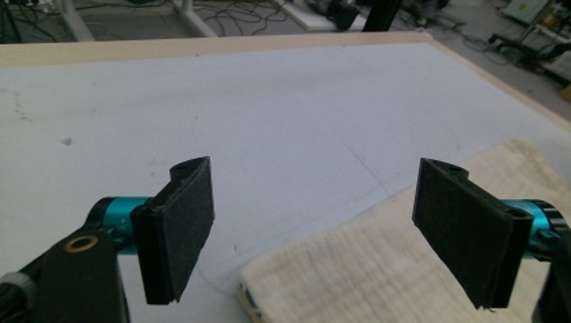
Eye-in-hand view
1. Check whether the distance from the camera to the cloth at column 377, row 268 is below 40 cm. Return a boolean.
True
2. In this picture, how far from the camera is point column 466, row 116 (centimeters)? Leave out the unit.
33.6
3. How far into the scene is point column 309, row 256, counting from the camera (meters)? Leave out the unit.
0.160
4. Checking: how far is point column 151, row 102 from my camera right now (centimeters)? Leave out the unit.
22.9
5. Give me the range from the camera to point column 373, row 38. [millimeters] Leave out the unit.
467
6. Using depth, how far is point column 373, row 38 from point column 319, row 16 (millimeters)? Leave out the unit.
2005
